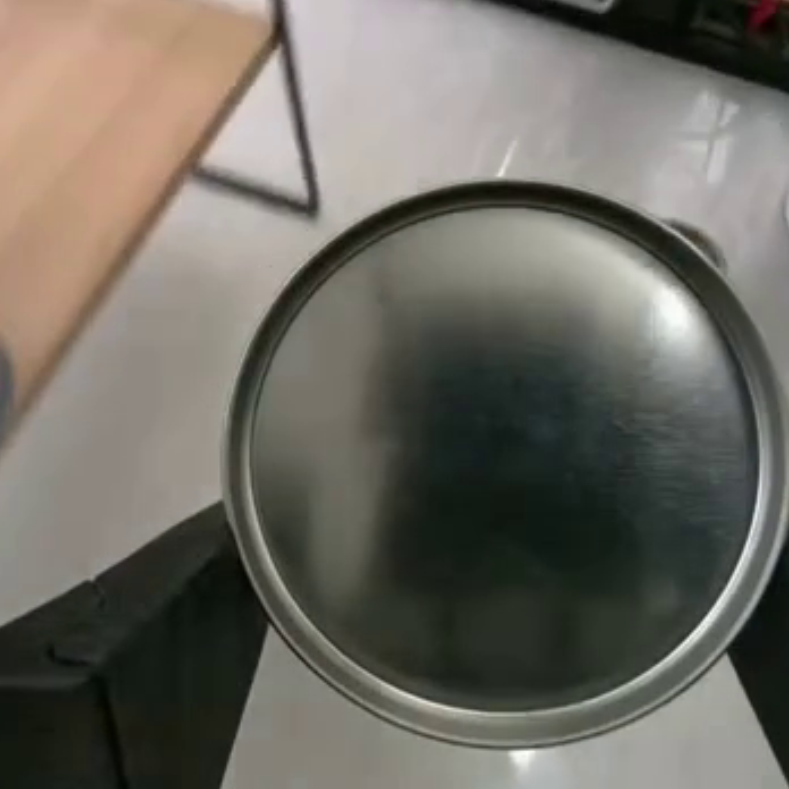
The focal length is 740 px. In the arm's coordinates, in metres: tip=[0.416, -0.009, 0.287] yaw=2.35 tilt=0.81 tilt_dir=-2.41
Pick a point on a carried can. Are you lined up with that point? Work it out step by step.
Carried can: pixel (508, 452)
Going straight down, the gripper lands at: (491, 520)
Error right in the image ≈ 0.001 m
Error up in the image ≈ 0.002 m
Image right, in the arm's axes = (cos(yaw), sin(yaw)) = (cos(2.35), sin(2.35)) = (-0.703, 0.711)
Image up, in the arm's axes = (-sin(yaw), cos(yaw)) = (-0.711, -0.703)
Move = error right × image right + error up × image up = 0.001 × (-0.703, 0.711) + 0.002 × (-0.711, -0.703) = (-0.002, -0.001) m
Target = tip + move = (0.416, -0.009) + (-0.002, -0.001) = (0.414, -0.010) m
Distance to move = √((-0.002)² + (-0.001)²) = 0.002 m
Lined up (within 0.02 m)? 0.002 < 0.02, so yes
